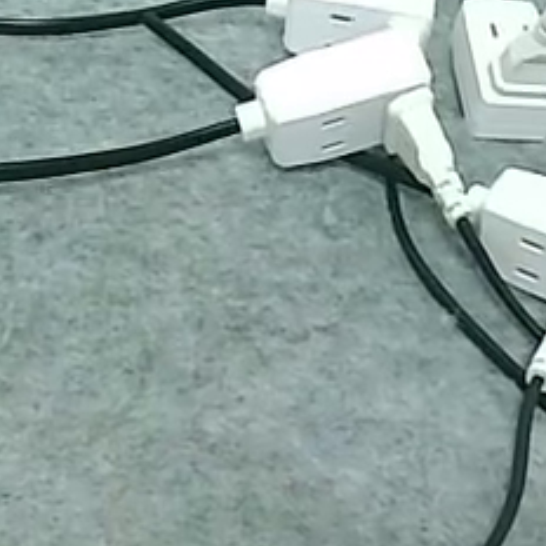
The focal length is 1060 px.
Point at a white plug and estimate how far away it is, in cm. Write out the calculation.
Location: (330, 3)
Opposite edges: (267, 7), (434, 7)
Apparent size = 434 - 267 = 167 px
Physical size ≈ 5.8 cm
Depth = focal length × physical size / apparent size = 1060 × 5.8 / 167 = 36.8 cm
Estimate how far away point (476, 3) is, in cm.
35.7
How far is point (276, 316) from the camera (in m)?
0.284
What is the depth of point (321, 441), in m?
0.258
